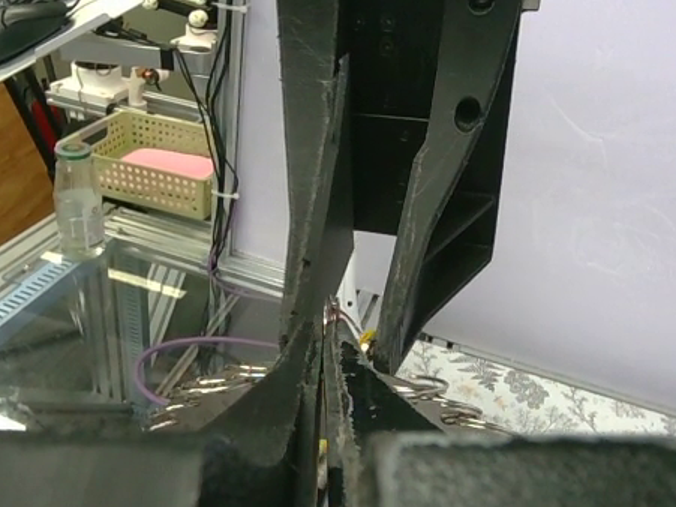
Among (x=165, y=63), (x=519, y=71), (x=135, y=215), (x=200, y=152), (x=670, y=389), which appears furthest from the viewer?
(x=200, y=152)

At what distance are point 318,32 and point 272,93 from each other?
2.023ft

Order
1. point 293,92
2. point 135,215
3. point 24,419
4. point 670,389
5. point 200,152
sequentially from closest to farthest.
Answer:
point 293,92
point 24,419
point 670,389
point 135,215
point 200,152

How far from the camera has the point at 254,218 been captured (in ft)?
2.902

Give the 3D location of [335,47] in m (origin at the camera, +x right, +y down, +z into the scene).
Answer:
(-0.001, -0.064, 0.182)

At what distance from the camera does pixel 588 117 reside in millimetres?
687

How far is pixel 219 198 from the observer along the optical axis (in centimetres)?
86.4

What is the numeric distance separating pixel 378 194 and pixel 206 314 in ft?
2.123

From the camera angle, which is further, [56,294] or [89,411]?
[56,294]

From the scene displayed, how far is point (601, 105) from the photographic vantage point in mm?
677

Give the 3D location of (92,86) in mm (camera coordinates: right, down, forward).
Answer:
(-557, -378, 1314)

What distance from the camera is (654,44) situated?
2.076 ft

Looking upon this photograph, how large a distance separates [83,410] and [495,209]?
58.7 centimetres

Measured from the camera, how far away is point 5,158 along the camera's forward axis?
2186mm

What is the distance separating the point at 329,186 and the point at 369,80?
0.043 metres

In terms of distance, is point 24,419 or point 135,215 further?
point 135,215

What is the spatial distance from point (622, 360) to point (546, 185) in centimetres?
28.6

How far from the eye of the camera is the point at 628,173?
0.702 metres

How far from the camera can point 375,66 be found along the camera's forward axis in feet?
0.641

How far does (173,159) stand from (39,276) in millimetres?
347

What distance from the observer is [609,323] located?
80.2 cm

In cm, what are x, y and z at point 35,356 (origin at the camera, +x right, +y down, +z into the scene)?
(-37.0, 12.5, 70.5)

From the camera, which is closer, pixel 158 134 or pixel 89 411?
pixel 89 411
